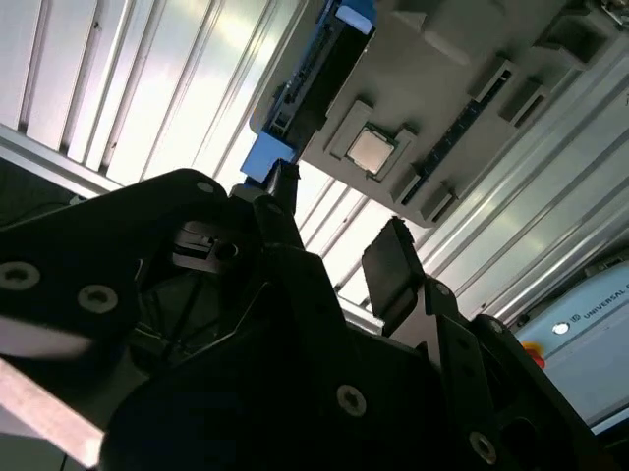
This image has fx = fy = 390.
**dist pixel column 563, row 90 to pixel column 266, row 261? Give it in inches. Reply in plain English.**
Straight-line distance, pixel column 563, row 90 to pixel column 266, row 261: 13.9 inches.

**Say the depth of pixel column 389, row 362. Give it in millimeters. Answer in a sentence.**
From the lens, pixel column 389, row 362 is about 85 millimeters away.

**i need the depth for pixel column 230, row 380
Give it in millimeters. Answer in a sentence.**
From the lens, pixel column 230, row 380 is about 67 millimeters away.

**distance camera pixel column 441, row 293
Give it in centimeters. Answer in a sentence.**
The z-distance from the camera to pixel column 441, row 293 is 11.5 centimeters.

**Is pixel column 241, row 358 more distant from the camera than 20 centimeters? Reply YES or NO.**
NO

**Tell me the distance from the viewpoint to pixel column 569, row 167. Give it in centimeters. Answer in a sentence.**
Pixel column 569, row 167 appears at a camera distance of 36.5 centimeters.

